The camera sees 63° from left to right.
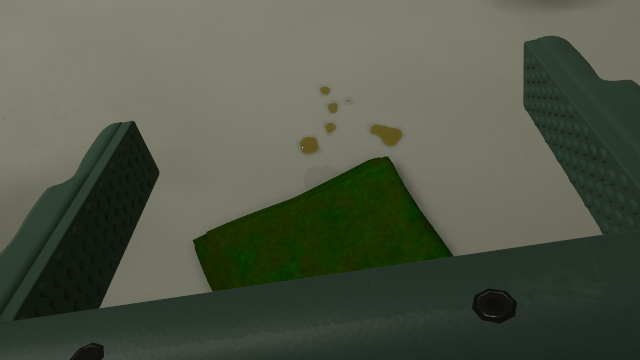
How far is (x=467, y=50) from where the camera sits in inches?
22.93

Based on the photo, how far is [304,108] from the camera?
21.29 inches

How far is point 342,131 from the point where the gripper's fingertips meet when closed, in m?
0.377

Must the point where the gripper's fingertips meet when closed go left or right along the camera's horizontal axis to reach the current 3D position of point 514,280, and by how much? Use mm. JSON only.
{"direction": "right", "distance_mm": 21}

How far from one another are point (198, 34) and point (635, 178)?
565 mm

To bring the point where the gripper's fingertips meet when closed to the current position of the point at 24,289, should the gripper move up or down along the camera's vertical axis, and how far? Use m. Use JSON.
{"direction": "down", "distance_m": 0.041}

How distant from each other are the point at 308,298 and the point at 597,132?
0.069m

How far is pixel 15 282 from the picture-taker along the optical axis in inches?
4.02

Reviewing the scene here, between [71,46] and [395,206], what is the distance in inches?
15.88

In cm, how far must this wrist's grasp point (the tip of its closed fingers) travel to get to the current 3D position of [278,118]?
38.8

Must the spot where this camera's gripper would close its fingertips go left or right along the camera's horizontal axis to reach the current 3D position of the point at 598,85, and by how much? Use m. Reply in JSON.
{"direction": "right", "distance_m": 0.058}

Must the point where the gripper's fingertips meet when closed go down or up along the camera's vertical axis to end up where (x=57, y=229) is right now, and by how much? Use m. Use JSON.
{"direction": "down", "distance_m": 0.031}

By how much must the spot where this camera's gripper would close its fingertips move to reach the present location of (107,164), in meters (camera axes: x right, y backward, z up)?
(-0.057, 0.016, -0.016)

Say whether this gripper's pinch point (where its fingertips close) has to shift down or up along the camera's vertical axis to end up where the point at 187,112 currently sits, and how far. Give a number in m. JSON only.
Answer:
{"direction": "up", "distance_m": 0.050}

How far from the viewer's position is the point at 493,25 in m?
0.602

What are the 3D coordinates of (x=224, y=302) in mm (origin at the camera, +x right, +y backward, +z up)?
(-13, -68, -16)

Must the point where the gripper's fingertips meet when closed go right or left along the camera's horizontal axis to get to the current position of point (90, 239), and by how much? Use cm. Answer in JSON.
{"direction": "left", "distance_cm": 5.6}

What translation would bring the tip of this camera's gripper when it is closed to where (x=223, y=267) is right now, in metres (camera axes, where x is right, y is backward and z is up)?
(-0.084, -0.292, -0.094)

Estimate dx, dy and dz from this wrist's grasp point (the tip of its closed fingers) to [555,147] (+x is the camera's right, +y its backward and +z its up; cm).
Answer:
(5.5, 2.5, -1.2)

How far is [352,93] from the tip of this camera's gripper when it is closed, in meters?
0.407
